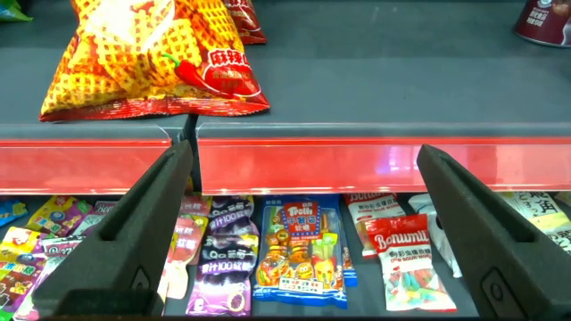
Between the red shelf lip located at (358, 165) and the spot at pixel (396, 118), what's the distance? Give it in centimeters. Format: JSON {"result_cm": 5.1}
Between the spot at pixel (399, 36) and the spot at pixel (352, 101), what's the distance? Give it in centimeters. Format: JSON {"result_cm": 14.4}
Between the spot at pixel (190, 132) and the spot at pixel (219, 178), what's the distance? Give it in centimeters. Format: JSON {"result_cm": 4.7}
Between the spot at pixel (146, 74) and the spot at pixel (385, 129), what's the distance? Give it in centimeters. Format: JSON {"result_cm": 20.0}
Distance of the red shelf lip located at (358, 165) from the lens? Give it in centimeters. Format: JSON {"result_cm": 25.6}
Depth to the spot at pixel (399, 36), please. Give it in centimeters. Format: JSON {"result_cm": 33.8}
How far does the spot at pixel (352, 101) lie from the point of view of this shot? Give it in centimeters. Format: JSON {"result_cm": 25.8}
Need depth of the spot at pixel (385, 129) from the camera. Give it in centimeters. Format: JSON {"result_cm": 23.8}
